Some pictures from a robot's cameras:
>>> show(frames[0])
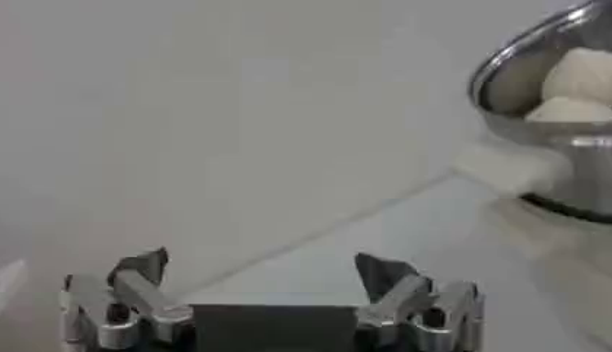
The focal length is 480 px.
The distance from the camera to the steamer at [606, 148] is 302mm.
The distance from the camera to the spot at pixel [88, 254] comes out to 764mm.
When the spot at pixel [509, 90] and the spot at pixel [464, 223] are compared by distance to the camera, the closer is the spot at pixel [509, 90].
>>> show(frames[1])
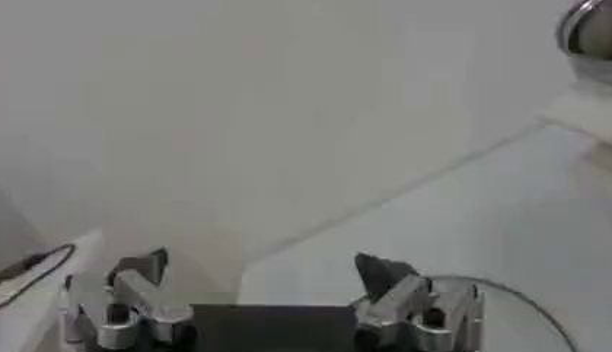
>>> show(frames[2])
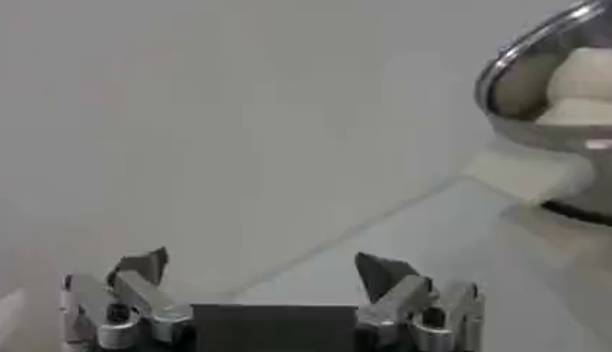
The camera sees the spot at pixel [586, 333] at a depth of 460mm.
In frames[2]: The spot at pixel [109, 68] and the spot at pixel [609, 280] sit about 592mm from each other.
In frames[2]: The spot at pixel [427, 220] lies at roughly 708mm from the camera.
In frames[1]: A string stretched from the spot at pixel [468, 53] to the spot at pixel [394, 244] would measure 288mm.
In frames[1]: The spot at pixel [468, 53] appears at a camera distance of 703mm.
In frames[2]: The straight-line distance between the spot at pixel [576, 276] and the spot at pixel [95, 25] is 601mm.
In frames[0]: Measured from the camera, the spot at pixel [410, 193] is 775mm away.
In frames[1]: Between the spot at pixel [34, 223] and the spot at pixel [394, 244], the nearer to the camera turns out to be the spot at pixel [394, 244].
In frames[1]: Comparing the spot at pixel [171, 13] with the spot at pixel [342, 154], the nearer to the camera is the spot at pixel [171, 13].
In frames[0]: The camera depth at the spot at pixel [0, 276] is 609mm.
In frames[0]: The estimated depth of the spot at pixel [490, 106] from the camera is 442mm.
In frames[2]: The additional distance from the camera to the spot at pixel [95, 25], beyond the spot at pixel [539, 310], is 109mm.
